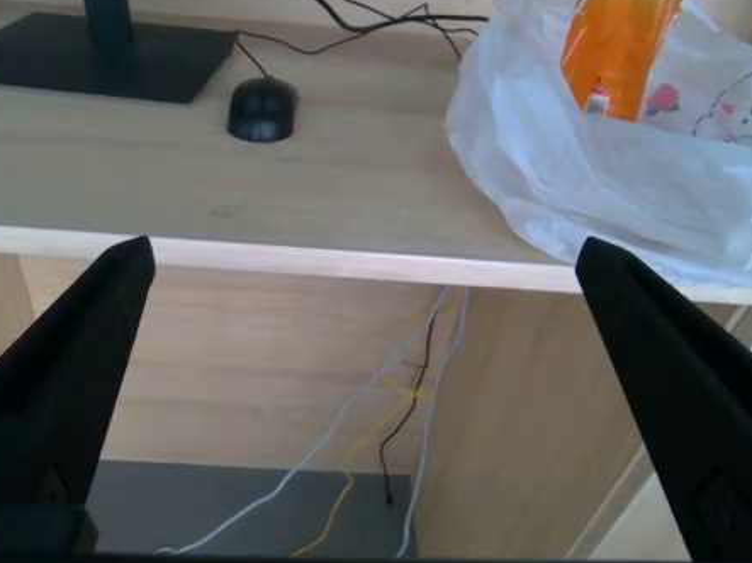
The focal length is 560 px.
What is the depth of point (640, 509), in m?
0.469
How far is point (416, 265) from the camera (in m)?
0.313
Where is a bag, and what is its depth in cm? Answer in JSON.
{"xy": [723, 187], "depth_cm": 22.4}
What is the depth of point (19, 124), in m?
0.403
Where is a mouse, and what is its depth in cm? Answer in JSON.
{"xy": [267, 97], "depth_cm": 42.0}
